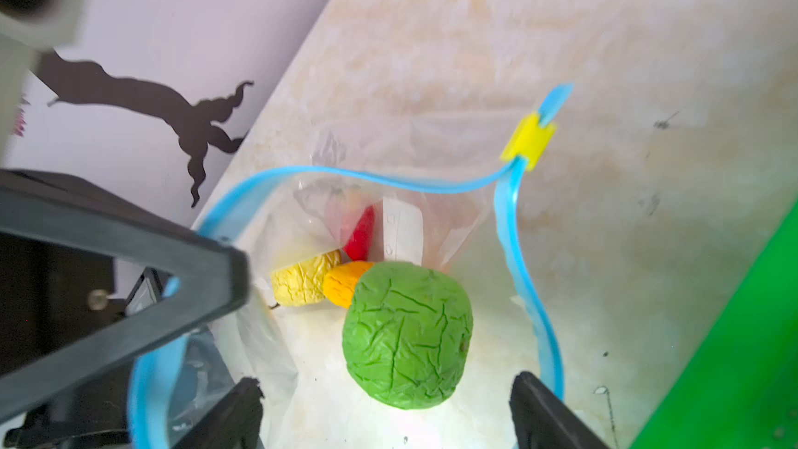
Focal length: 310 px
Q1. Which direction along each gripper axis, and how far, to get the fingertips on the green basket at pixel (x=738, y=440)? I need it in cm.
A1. right by 18.1, down by 8.0, forward by 2.9

